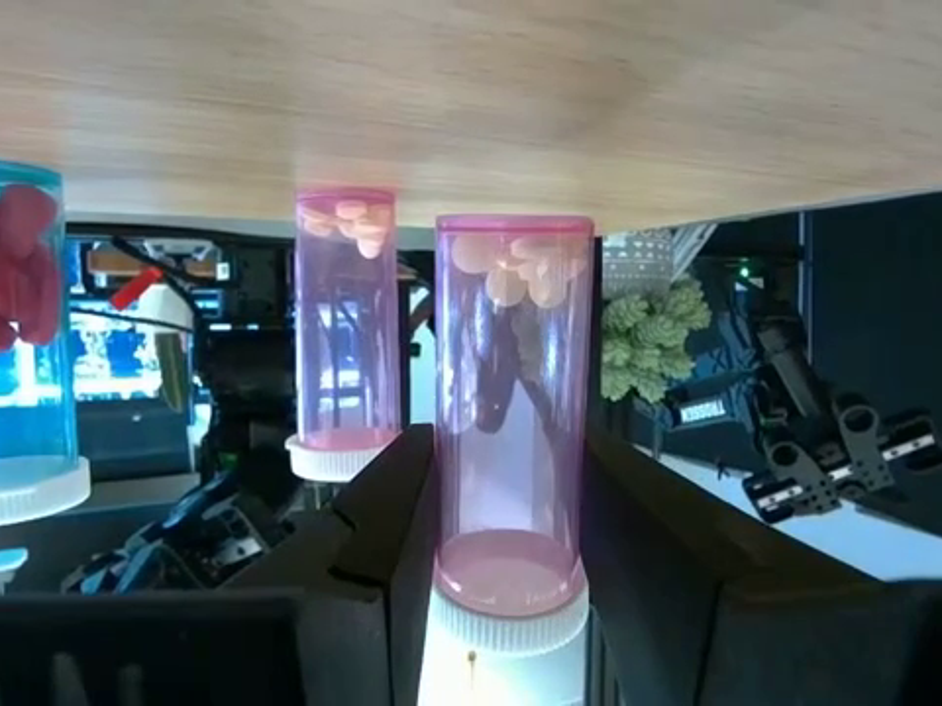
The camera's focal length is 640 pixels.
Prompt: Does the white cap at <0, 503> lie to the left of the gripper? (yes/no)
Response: Yes

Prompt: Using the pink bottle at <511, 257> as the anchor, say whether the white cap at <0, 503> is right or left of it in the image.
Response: Left

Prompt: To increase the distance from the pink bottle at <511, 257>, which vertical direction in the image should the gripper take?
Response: Down

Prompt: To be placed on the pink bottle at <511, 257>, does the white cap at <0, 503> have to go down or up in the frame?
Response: Up

